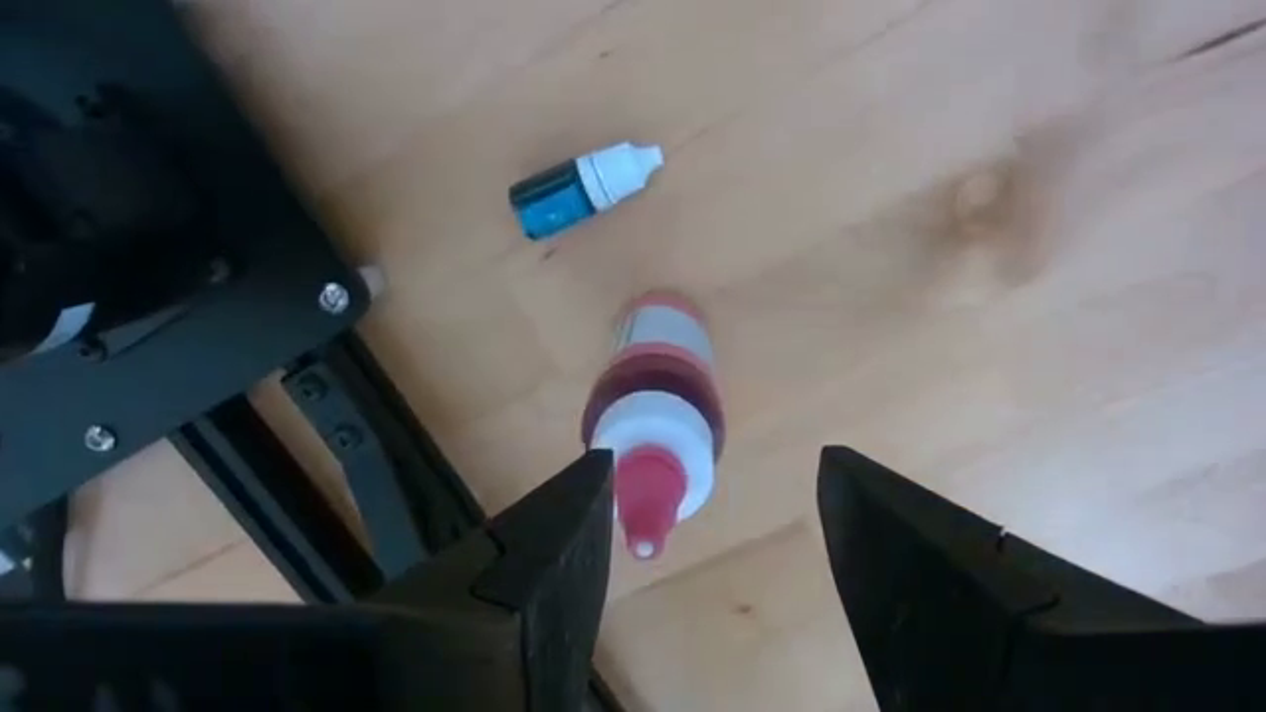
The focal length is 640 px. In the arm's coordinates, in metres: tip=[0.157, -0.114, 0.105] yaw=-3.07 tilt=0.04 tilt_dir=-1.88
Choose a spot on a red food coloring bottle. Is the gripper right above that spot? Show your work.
Red food coloring bottle: at (657, 404)
Where the gripper would land: (681, 390)
Offset right in the picture ~ -0.005 m
Offset up in the picture ~ -0.002 m
Picture right, in the arm's axes = (cos(yaw), sin(yaw)) = (cos(-3.07), sin(-3.07)) = (-0.997, -0.072)
Picture up, in the arm's axes = (-sin(yaw), cos(yaw)) = (0.072, -0.997)
Move = offset right * picture right + offset up * picture up = -0.005 * (-0.997, -0.072) + (-0.002) * (0.072, -0.997) = (0.005, 0.002) m
Target = tip + move = (0.157, -0.114) + (0.005, 0.002) = (0.162, -0.112) m
Distance to move = sqrt(0.005**2 + 0.002**2) = 0.005 m
Lined up (within 0.02 m)? 0.005 < 0.02, so yes
